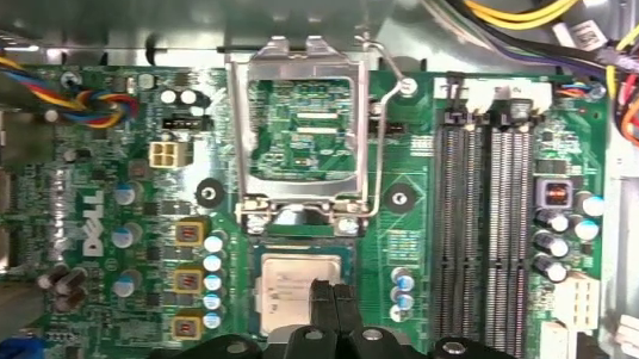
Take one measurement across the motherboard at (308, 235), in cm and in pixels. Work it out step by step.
Actual span ≈ 22.9 cm
Endpoints: (6, 242), (599, 229)
Apparent span = √((599 - 6)² + (242 - 229)²) = 593 px
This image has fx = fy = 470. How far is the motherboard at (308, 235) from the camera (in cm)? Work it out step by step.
Depth = focal length · actual span / apparent span = 470 · 22.9 / 593 = 18.2 cm
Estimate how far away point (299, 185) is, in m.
0.182
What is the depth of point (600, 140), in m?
0.182
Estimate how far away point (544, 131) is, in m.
0.182
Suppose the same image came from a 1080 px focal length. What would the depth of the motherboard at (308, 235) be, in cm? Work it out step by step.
Depth = focal length · actual span / apparent span = 1080 · 22.9 / 593 = 41.7 cm
